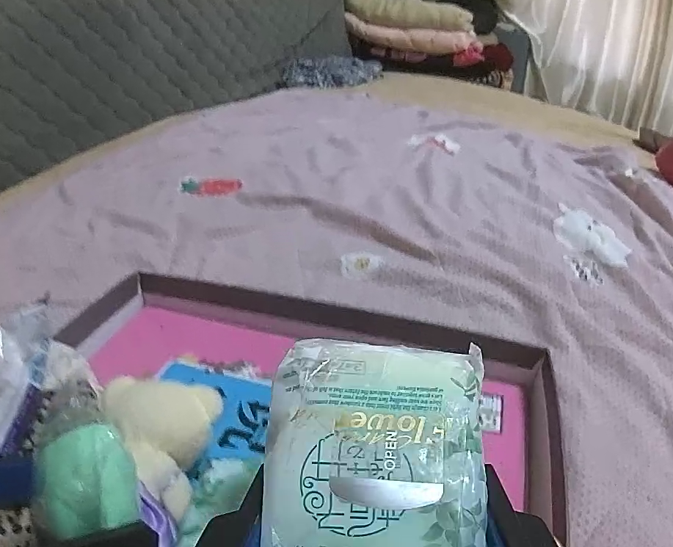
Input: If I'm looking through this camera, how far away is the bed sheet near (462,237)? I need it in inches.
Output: 16.5 in.
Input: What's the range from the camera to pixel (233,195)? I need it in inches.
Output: 19.6 in.
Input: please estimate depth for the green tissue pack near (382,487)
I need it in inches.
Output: 3.4 in.
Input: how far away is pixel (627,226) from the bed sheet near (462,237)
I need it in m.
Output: 0.246 m.
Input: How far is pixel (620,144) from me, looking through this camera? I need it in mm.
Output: 1008 mm.
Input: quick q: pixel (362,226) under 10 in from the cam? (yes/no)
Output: No.
